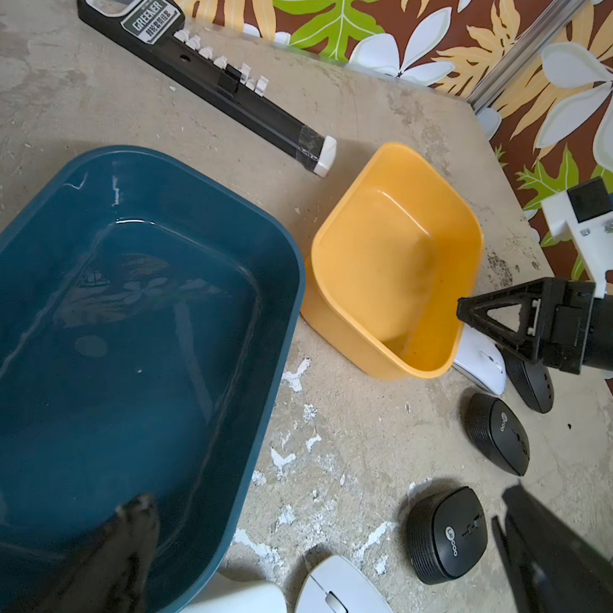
**Question:** How do I reposition the tool tip sideways and up or down so it's aimed at the white mouse seen at x=341, y=606 (cm)? A rough figure will do.
**Answer:** 0 right, 19 down

**Question:** Can you tell which is nearer the fingertips, the yellow bin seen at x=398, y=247 or the dark blue plastic tub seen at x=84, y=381?
**Answer:** dark blue plastic tub

**Question:** Compute the distance along the gripper's forward axis from the finger tips to the white mouse seen at x=341, y=606. Answer in cm. A rough figure will do. Just the number.
**Answer:** 7

